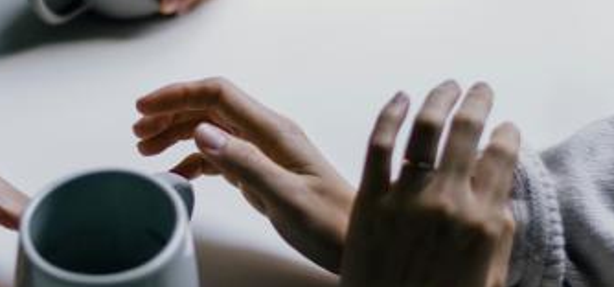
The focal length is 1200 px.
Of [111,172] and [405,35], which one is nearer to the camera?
[111,172]

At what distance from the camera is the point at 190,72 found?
2.59 ft

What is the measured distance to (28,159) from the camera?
2.40 feet

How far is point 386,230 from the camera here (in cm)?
63

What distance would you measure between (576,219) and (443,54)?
0.65 feet

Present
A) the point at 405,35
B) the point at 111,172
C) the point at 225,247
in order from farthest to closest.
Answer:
the point at 405,35 → the point at 225,247 → the point at 111,172

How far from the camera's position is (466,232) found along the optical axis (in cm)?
62

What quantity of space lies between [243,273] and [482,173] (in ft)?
0.47

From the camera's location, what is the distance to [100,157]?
28.8 inches

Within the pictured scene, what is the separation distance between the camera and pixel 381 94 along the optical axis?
2.55 feet

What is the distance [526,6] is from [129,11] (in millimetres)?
275

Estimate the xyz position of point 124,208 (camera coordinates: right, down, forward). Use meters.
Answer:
(-0.09, 0.03, 0.58)

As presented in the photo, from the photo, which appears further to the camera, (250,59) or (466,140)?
(250,59)

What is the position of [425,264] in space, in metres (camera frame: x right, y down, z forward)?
(0.06, 0.06, 0.62)

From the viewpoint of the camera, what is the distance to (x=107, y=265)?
60cm

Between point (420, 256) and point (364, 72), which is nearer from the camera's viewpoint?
point (420, 256)

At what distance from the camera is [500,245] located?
2.06ft

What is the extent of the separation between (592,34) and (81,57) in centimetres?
35

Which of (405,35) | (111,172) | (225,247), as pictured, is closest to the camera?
(111,172)

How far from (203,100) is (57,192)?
0.57ft

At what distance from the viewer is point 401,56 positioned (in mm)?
805

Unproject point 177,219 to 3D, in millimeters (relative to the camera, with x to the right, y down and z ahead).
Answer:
(-59, 35, 554)

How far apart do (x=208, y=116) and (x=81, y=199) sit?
0.55 feet
